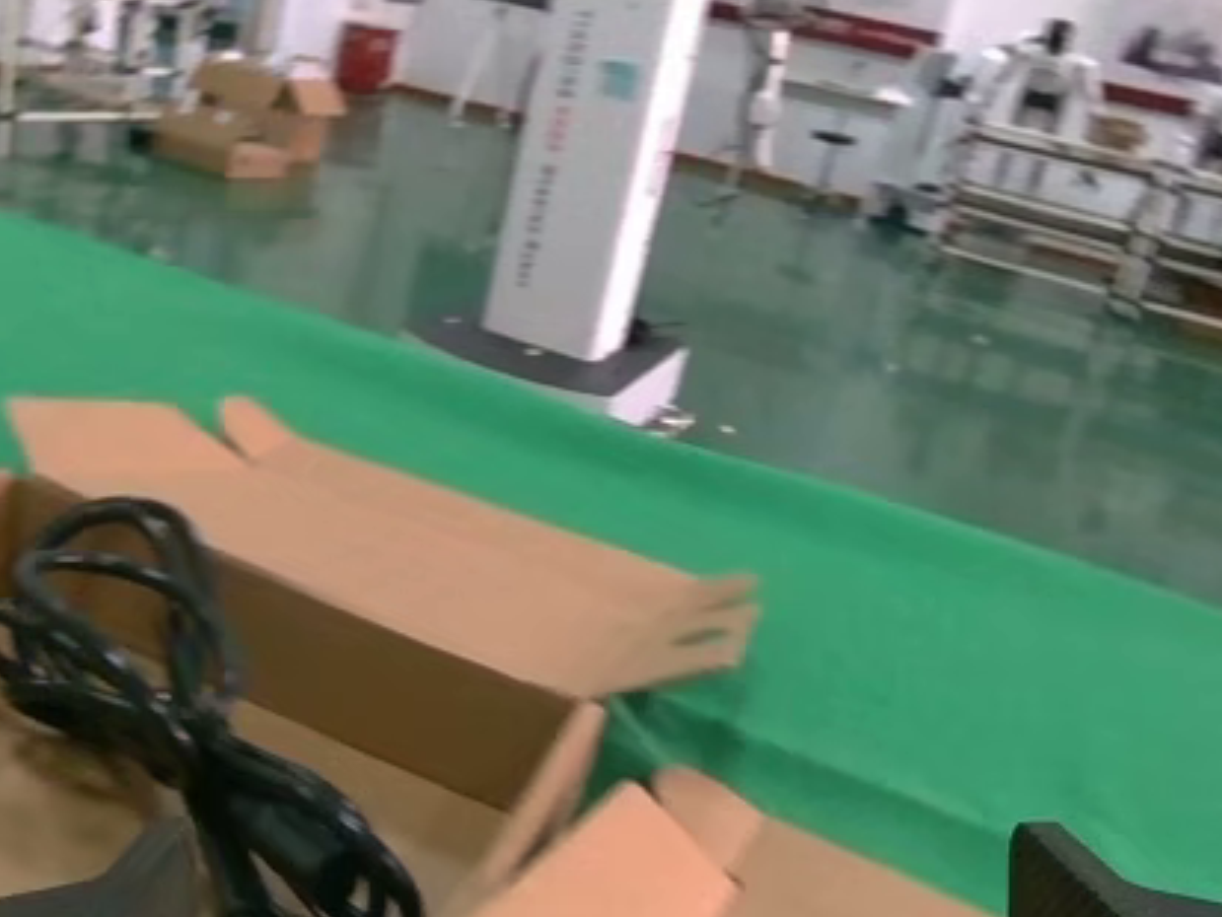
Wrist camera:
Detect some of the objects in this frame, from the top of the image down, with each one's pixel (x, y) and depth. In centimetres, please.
1. red bin: [368, 54]; 678.0 cm
2. white humanoid robot: [1037, 81]; 578.5 cm
3. brown cardboard box: [294, 107]; 512.7 cm
4. brown cardboard box: [1122, 134]; 578.7 cm
5. brown cardboard box: [226, 143]; 482.5 cm

